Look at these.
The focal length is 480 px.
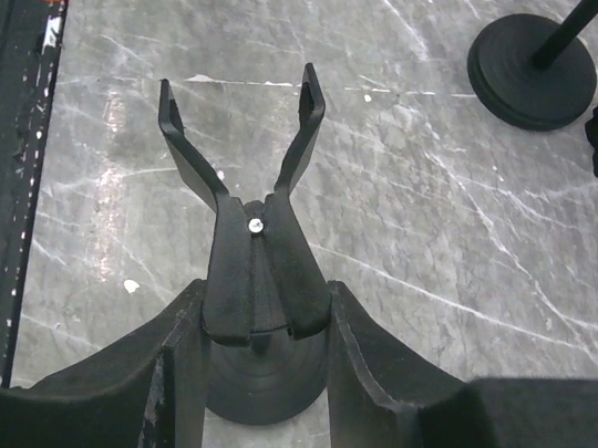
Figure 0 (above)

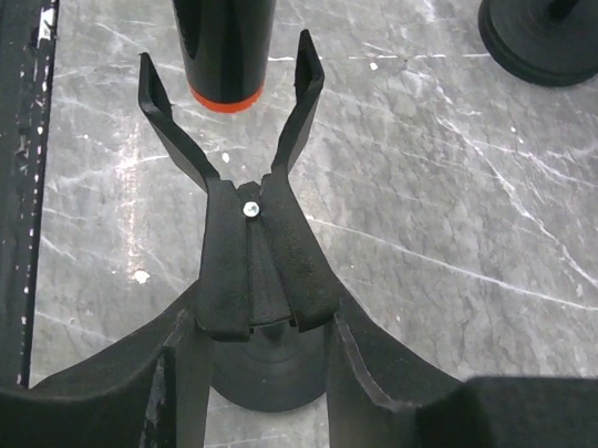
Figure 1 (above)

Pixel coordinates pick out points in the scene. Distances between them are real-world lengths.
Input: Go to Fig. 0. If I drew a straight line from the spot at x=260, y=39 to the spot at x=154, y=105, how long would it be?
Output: They're about 0.110 meters apart.
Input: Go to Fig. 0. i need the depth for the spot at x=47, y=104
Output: Roughly 0.372 meters from the viewpoint.
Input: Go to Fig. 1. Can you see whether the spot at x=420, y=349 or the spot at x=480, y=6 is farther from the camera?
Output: The spot at x=480, y=6 sits farther back.
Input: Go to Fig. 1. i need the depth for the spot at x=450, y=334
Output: Close to 0.336 meters.
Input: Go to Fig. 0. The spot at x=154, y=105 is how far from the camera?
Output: Depth: 0.384 meters.
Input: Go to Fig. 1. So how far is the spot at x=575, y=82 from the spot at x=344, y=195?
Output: Close to 0.215 meters.
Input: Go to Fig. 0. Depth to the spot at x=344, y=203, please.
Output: Estimated at 0.379 meters.
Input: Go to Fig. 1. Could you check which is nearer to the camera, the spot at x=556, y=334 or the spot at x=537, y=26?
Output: The closer one is the spot at x=556, y=334.
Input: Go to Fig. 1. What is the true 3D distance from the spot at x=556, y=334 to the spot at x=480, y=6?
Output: ~0.273 meters
